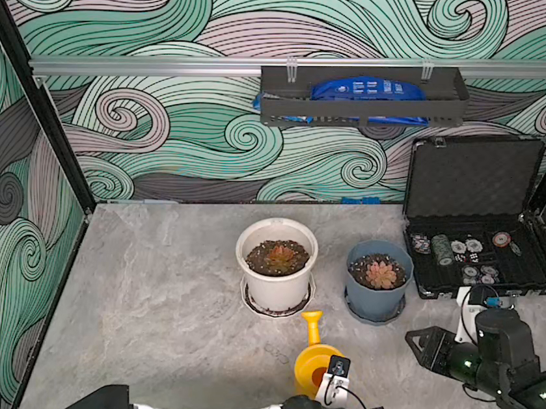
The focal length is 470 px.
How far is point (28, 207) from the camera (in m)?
1.006
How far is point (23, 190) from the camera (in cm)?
98.9
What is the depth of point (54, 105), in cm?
104.7
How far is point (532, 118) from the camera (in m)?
1.087
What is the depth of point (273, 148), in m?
1.160
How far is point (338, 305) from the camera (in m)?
1.034
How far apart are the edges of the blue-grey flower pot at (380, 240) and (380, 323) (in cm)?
17.5
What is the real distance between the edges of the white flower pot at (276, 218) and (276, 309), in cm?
19.5
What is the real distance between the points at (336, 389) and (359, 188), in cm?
66.9
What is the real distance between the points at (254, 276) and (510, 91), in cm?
68.7
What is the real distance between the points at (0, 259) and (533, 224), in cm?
122.2
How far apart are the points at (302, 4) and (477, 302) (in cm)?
61.7
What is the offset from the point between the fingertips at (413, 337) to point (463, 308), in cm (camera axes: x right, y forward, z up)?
5.4, -9.0, 6.3
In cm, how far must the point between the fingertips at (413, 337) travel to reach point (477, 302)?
14.2
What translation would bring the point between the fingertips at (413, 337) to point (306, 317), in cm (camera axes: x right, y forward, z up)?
-18.4, 7.0, 2.4
